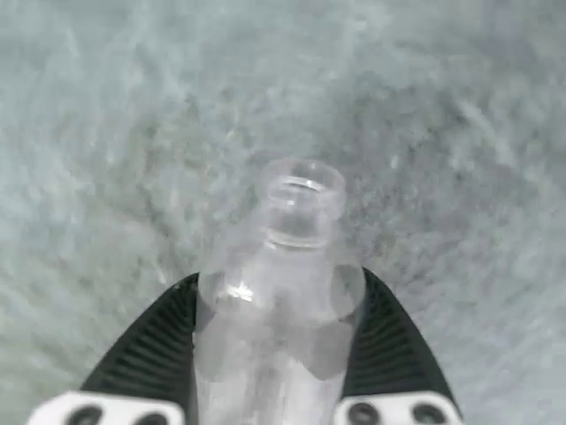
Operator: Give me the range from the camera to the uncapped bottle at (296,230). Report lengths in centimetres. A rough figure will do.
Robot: 13 centimetres or so.
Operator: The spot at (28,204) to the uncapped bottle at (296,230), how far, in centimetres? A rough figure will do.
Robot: About 9 centimetres, straight-line.
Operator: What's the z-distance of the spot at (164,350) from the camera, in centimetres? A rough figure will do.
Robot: Close to 9 centimetres.
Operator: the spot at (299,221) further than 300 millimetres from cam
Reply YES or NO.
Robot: NO
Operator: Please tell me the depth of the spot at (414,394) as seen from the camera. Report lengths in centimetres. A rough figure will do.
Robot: That's 8 centimetres.
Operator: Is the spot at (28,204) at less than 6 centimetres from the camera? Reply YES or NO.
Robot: NO
